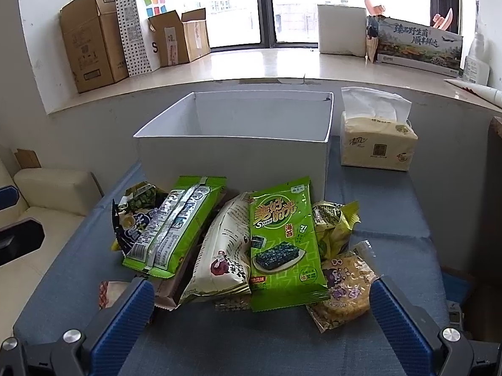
If the camera image is displayed rotated a half-turn, which side, right or left, would the yellow tissue pack be on relative to the white paper-look pouch? left
Suppose the picture is rotated 270 degrees clockwise. Is the yellow tissue pack then in the top or bottom half? top
Scanning this photo from bottom to top, which do you reach first, the yellow tissue pack or the white paper-look pouch? the white paper-look pouch
